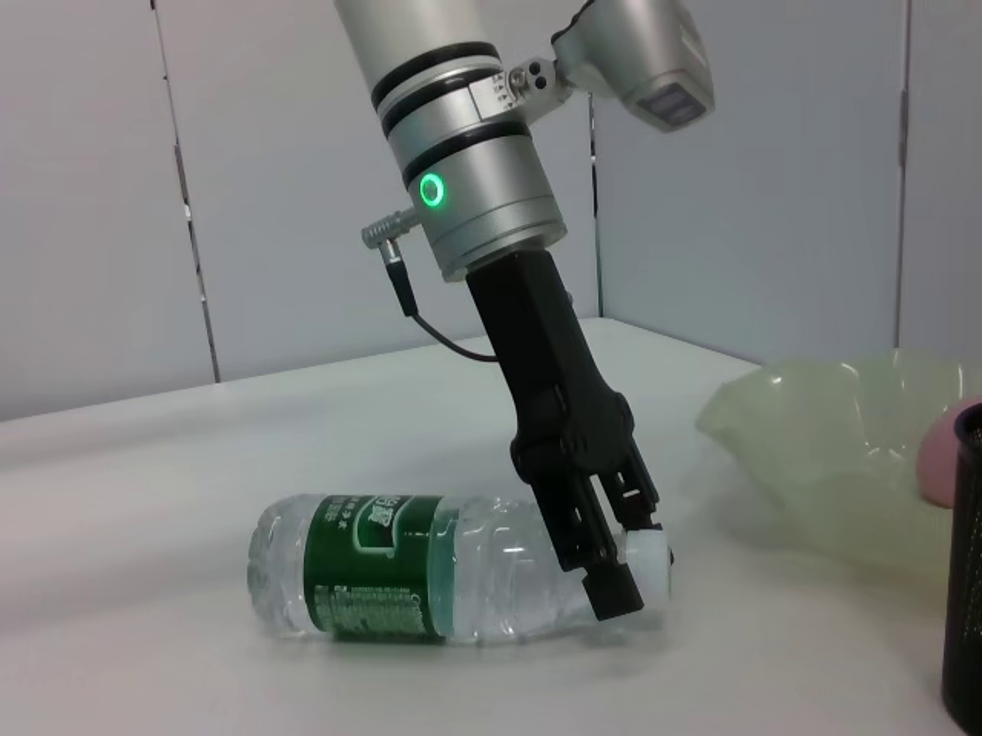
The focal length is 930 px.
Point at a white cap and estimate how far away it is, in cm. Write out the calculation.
Position in the image: (655, 557)
Edges: (645, 529), (652, 610)
Size in pixels = √((652 - 645)² + (610 - 529)²) = 81 px
True size ≈ 3.2 cm
Distance from the camera = focal length × true size / size in pixels = 930 × 3.2 / 81 = 36.7 cm
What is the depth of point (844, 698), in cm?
34.6
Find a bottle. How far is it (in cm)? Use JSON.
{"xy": [385, 586], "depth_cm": 37.8}
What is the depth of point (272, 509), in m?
0.41
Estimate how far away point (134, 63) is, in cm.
77.3
